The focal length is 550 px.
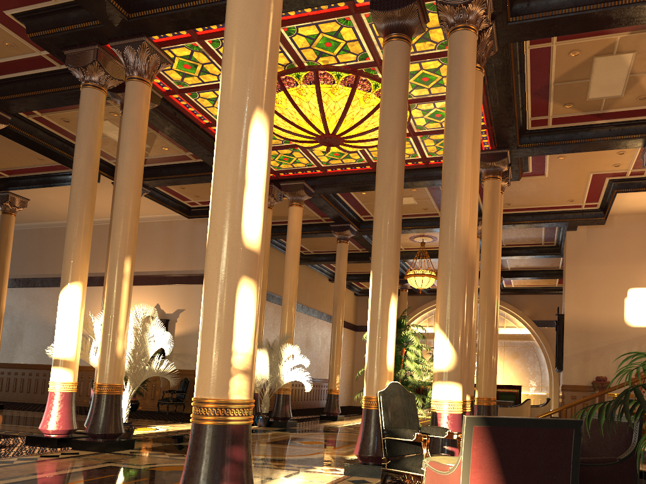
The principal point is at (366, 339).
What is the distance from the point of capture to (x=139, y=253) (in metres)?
18.0

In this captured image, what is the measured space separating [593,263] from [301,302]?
11598 mm

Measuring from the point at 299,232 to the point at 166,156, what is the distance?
138 inches

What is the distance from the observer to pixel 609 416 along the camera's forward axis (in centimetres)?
264

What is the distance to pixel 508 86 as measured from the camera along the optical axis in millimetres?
8726

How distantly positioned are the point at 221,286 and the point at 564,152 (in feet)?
32.1

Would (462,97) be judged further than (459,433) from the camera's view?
Yes

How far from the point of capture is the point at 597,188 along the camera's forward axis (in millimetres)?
13646

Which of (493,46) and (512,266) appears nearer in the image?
(493,46)

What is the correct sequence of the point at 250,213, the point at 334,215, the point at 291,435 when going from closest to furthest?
the point at 250,213 → the point at 291,435 → the point at 334,215

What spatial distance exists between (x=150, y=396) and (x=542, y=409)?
1188 centimetres

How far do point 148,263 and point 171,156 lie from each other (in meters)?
5.86

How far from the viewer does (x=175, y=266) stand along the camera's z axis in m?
17.5

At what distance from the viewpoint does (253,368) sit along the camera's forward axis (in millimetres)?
3319

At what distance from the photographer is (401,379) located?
688 cm

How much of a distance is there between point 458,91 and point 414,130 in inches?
184

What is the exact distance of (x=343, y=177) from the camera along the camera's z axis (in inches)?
528

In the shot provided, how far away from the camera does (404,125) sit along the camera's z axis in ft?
22.2

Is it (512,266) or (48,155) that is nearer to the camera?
(48,155)

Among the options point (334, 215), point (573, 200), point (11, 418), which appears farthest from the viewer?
point (334, 215)

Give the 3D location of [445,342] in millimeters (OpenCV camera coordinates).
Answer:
(905, 33, 6240)

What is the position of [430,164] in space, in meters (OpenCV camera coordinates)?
(1.42, -4.02, 12.55)

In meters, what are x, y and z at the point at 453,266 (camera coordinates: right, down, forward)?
(1.00, -0.84, 6.30)
